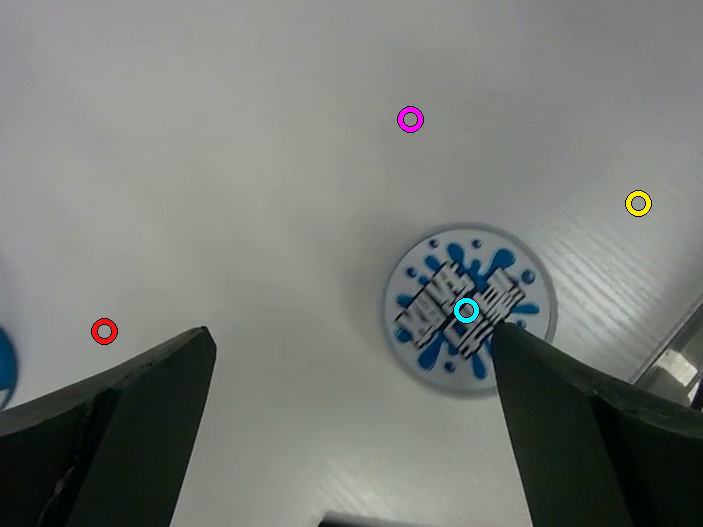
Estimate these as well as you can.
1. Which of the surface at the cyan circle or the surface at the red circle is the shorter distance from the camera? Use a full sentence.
The nearer to the camera, of the surface at the cyan circle and the surface at the red circle, is the surface at the cyan circle.
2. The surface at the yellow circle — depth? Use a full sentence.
The surface at the yellow circle lies at roughly 230 millimeters from the camera.
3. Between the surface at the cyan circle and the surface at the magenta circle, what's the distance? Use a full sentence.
The vector from the surface at the cyan circle to the surface at the magenta circle has a length of 120 millimeters.
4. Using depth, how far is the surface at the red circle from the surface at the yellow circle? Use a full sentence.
A string stretched from the surface at the red circle to the surface at the yellow circle would measure 291 millimeters.
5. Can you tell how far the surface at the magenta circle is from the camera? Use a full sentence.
The surface at the magenta circle has a depth from the camera of 254 millimeters.
